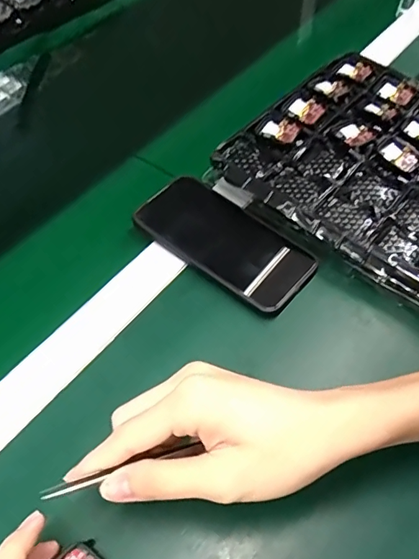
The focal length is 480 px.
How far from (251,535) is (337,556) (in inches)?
2.28

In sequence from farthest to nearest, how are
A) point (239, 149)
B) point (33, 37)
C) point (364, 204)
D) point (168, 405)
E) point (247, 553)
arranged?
point (33, 37)
point (239, 149)
point (364, 204)
point (247, 553)
point (168, 405)

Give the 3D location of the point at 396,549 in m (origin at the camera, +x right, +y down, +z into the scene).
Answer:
(0.122, 0.175, 0.281)

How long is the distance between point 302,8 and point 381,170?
3.667ft

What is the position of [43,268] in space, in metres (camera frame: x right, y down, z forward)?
(-0.209, -0.011, 0.641)

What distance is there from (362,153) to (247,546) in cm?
37.8

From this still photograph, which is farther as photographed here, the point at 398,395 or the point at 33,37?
the point at 33,37

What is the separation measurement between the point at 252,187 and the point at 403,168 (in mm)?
157

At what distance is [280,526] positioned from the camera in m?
0.295

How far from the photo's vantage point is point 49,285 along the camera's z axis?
0.653 m

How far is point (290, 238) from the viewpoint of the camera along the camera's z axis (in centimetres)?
44.2

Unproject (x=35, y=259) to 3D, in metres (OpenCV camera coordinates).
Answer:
(-0.216, -0.021, 0.637)

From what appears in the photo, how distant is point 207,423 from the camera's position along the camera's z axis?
252mm

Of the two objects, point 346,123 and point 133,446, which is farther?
point 346,123

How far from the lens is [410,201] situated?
1.492 ft

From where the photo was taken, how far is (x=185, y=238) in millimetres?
437

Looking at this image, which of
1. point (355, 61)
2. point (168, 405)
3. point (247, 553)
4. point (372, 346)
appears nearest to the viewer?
point (168, 405)

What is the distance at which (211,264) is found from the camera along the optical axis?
42.1 cm

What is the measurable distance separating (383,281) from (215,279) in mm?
145

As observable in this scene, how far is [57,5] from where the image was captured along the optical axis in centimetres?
71.1

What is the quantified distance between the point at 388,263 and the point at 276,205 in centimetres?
11.1

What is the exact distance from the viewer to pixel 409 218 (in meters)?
0.440
